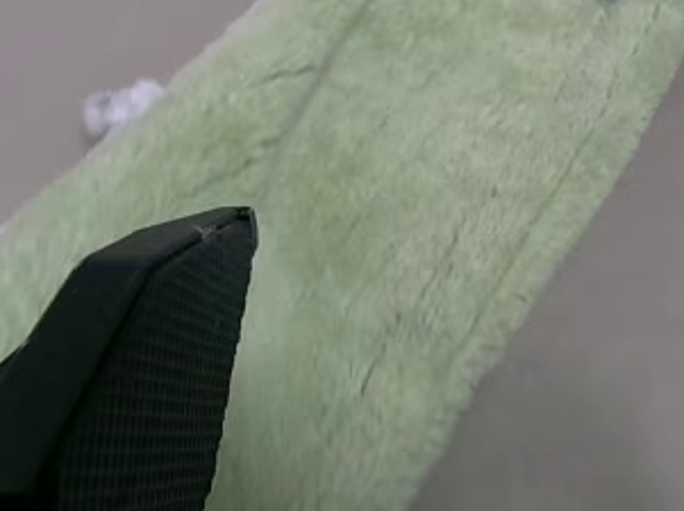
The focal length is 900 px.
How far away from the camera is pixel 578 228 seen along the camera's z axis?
0.711ft

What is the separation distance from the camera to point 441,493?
0.169m

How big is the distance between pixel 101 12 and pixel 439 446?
0.582 ft

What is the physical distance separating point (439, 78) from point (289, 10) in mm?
49

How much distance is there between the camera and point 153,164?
215 millimetres

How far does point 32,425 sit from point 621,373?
0.482 ft

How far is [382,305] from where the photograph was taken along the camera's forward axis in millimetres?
193

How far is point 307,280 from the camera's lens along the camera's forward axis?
0.196 metres

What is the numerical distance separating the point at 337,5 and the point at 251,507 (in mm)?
158

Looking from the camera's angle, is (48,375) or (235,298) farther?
(235,298)

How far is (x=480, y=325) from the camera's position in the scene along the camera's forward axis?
193mm

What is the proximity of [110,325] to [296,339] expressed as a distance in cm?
11.2

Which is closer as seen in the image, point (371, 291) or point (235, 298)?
point (235, 298)

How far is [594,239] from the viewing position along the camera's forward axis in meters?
0.215

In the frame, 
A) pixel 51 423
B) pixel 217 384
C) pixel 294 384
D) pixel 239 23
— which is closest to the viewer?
pixel 51 423

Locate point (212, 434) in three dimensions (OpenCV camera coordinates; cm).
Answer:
(-1.2, 1.8, 9.4)

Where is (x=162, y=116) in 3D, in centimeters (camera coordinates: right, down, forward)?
(-4.4, -3.5, 22.6)

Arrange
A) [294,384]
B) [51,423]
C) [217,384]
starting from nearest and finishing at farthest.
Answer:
[51,423] → [217,384] → [294,384]

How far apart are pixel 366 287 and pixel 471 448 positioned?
0.136 feet

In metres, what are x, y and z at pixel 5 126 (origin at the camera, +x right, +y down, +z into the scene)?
(-0.086, -0.034, 0.241)

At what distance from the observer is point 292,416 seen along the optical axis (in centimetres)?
17.3

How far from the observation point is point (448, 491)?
0.557ft

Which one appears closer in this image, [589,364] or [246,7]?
[589,364]
